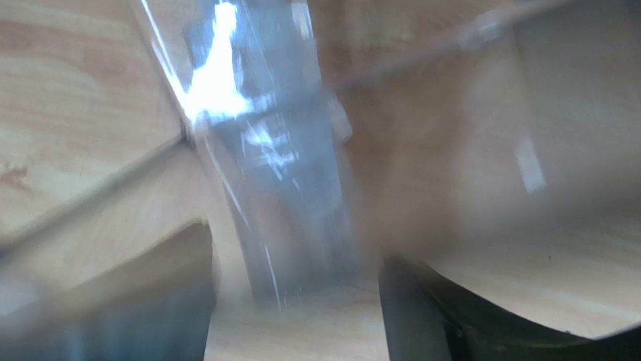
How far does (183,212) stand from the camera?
0.190 metres

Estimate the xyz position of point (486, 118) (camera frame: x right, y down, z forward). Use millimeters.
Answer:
(59, -22, 160)

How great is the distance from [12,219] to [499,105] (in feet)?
0.731

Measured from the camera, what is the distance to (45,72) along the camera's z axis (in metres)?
0.177

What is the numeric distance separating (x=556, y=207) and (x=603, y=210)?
0.65 inches

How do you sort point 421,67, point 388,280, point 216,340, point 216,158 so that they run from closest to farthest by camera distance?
point 388,280
point 421,67
point 216,158
point 216,340

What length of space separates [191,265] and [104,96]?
0.102m

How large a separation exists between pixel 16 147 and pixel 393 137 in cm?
16.7

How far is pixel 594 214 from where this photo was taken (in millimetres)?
166

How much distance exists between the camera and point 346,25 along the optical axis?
6.16 inches

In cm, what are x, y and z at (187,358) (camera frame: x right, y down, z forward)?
(-3.4, 4.5, 10.7)

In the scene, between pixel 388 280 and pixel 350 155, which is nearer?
pixel 388 280

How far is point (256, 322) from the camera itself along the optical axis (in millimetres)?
203

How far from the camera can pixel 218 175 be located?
0.181m

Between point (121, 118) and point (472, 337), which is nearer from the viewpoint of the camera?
point (472, 337)

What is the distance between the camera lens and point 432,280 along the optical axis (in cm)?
10.4

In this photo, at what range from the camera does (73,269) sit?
209 millimetres

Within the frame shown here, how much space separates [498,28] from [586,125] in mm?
46

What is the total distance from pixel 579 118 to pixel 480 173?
0.037 meters

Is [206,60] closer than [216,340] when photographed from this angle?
Yes

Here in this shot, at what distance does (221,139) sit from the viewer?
0.577 ft

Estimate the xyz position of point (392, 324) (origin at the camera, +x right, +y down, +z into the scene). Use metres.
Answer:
(0.019, 0.038, 0.114)

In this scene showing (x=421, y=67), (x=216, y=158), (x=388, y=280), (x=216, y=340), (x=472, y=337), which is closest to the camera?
(x=472, y=337)
